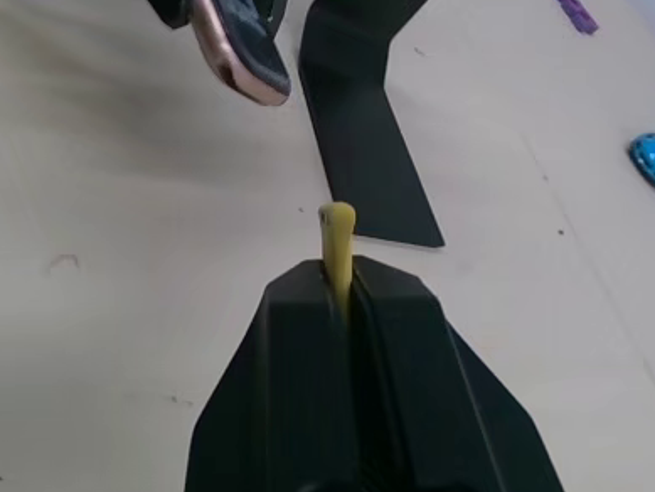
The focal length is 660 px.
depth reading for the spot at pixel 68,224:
17.7cm
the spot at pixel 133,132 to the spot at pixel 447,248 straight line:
14.2cm
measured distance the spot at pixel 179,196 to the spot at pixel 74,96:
4.6cm
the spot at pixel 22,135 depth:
18.3cm
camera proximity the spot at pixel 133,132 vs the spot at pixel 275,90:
the spot at pixel 275,90
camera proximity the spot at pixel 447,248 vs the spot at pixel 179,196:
the spot at pixel 179,196
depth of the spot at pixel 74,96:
20.3cm
